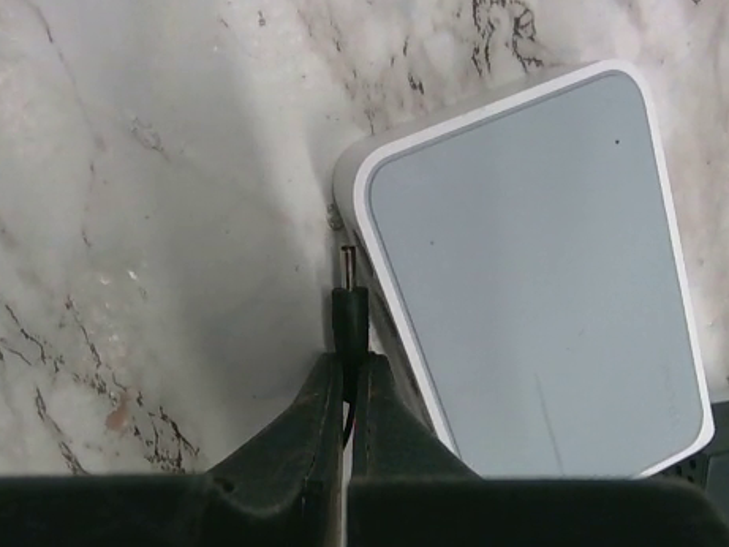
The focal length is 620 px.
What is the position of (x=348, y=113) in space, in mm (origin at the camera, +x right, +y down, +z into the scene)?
(-3, -36, 140)

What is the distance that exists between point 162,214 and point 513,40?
0.09m

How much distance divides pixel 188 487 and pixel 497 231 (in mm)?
105

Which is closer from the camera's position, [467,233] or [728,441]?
[467,233]

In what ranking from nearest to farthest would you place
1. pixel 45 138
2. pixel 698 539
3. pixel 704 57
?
pixel 698 539, pixel 45 138, pixel 704 57

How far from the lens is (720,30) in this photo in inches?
6.11

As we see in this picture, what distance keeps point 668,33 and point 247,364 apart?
131 mm

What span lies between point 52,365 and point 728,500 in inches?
6.79

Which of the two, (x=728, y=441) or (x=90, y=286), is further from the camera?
(x=728, y=441)

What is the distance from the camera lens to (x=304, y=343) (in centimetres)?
15.0

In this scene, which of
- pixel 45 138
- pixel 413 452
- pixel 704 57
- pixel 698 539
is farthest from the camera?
pixel 704 57

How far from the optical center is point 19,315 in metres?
0.13

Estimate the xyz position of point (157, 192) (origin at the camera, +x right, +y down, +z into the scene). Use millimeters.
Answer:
(-44, -17, 134)

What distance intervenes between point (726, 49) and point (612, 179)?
0.191 feet

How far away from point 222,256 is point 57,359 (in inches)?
1.68

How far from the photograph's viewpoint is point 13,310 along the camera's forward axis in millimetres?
134

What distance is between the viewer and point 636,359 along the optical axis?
0.482 ft

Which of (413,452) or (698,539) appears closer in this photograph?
(698,539)

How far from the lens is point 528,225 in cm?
13.2

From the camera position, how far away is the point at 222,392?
0.15 meters

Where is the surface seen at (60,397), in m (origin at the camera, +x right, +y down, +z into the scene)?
(-0.068, 0.028, 0.140)

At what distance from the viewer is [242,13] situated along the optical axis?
13.0 cm

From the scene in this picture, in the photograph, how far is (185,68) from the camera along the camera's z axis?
13.0 cm
